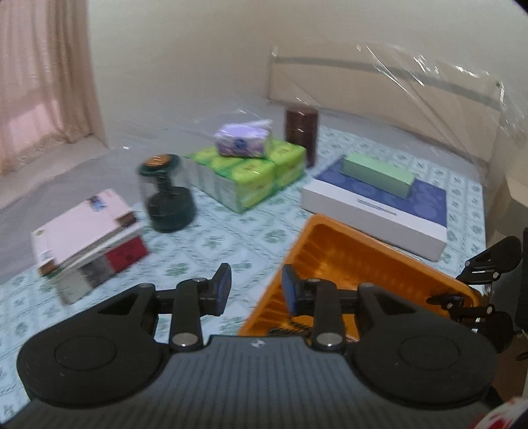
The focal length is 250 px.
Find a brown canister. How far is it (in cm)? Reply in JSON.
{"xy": [301, 118], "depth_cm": 68.8}
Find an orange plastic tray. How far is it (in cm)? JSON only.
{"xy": [332, 250], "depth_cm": 34.2}
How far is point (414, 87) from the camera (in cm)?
98.8
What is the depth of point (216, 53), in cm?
125.6
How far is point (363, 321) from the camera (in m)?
0.07
